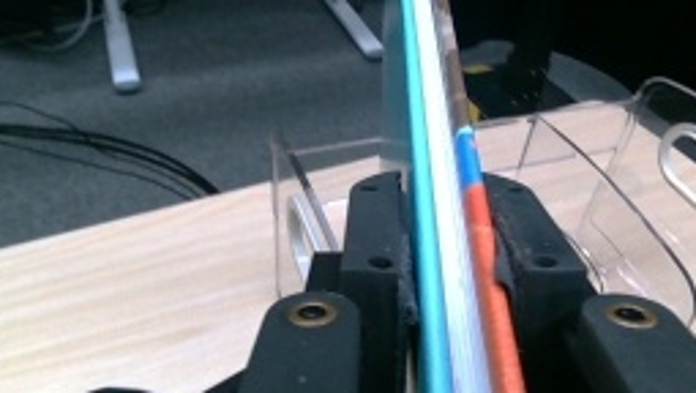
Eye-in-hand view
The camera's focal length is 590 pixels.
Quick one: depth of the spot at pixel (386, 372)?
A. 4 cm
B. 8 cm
B.
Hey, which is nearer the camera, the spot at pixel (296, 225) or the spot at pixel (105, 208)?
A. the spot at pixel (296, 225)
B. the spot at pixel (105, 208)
A.
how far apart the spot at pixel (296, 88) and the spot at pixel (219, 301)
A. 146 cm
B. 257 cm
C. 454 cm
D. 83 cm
A.
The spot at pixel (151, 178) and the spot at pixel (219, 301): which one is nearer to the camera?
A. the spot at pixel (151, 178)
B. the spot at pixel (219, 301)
B.
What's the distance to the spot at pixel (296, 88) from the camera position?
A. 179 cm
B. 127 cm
A.
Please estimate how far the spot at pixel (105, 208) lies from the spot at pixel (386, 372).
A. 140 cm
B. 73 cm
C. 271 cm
A.
